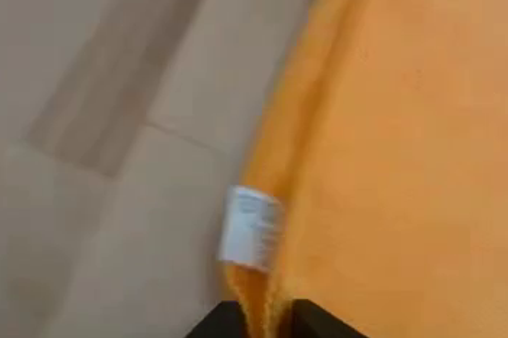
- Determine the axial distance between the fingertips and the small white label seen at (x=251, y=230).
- approximately 1.9 centimetres
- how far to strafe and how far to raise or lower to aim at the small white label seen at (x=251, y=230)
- 0.2 centimetres left and 1.5 centimetres up
